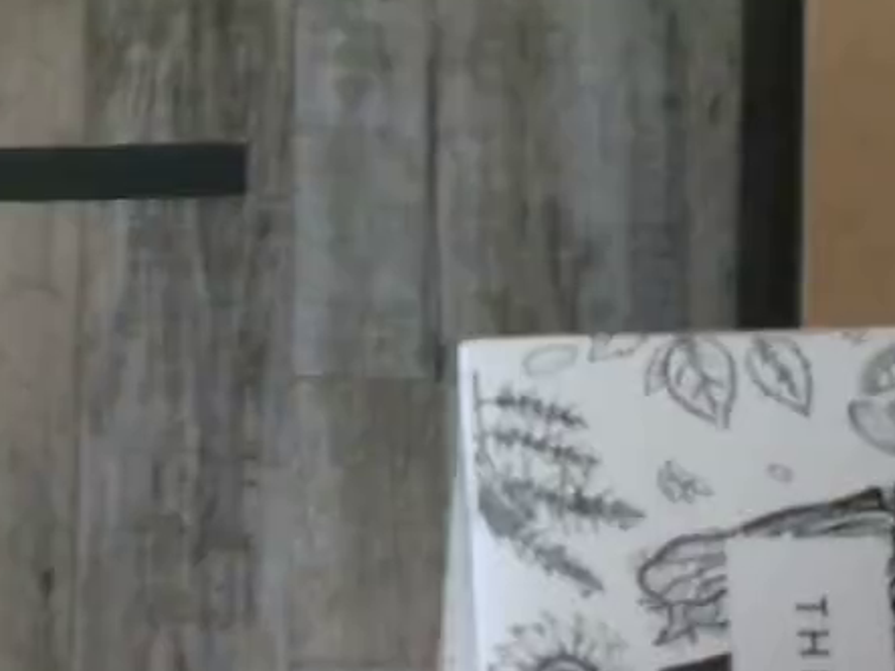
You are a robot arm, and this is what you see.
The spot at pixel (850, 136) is 0.073 metres above the floor.
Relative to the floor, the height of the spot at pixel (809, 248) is 0.071 metres.
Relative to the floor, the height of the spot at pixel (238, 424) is 0.000 metres.
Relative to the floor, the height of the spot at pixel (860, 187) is 0.073 metres.
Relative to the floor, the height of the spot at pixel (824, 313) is 0.071 metres.
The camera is 0.409 metres above the floor.
